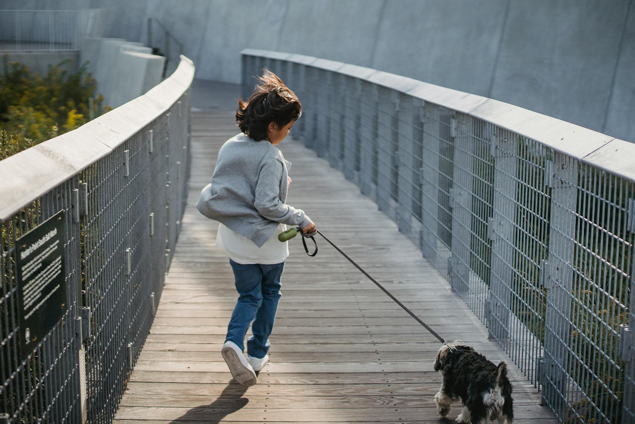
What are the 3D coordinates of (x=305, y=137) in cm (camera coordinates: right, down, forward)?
(-21, -130, 1320)

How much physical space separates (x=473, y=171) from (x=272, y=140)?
74.1 inches

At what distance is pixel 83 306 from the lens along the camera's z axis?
3.10 meters

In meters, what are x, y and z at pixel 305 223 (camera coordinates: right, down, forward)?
(-0.06, 0.06, 3.96)

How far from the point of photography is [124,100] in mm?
17921

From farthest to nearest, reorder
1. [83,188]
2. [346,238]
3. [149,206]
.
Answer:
[346,238]
[149,206]
[83,188]

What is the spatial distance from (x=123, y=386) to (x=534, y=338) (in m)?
2.25

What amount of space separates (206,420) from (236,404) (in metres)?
0.23

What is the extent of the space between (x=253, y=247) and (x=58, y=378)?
4.83ft

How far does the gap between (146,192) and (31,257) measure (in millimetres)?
2282

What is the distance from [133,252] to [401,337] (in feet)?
5.97

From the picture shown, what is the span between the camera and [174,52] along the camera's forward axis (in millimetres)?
23369

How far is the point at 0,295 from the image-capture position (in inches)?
86.0

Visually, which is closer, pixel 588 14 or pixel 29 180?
pixel 29 180

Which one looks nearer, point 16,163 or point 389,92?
point 16,163

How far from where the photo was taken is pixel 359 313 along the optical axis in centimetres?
531

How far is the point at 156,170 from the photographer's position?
200 inches

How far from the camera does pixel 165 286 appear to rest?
5849 mm

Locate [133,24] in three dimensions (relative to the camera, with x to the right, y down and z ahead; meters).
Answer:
(-6.15, -6.25, 25.26)

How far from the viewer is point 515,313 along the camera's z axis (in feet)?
14.6

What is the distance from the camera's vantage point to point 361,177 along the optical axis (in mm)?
9368

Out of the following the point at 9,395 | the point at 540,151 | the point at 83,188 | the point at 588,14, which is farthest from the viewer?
the point at 588,14

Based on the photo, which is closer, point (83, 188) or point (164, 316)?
point (83, 188)
